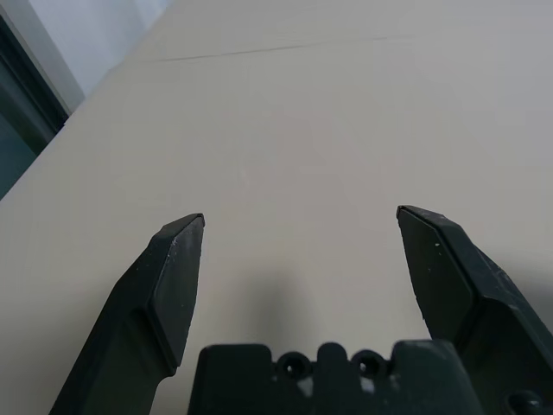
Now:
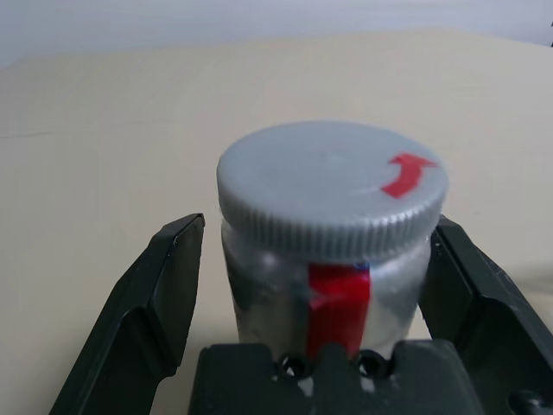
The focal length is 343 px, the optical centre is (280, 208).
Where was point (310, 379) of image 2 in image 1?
on the gripper
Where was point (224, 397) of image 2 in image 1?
on the gripper
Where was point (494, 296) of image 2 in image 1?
on the gripper
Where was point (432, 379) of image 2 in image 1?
on the gripper
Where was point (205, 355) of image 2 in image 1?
on the gripper
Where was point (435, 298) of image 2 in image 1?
on the gripper
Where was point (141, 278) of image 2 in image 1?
on the gripper
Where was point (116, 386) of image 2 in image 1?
on the gripper
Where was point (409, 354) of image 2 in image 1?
on the gripper
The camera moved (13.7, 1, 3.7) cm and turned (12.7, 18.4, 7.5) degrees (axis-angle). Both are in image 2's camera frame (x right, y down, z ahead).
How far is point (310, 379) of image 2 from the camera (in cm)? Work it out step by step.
Match in image 1: it moves with the camera, so can't triangulate
Depth: about 5.9 cm
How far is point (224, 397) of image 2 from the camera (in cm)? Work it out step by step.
Match in image 1: it moves with the camera, so can't triangulate
Depth: about 5.6 cm
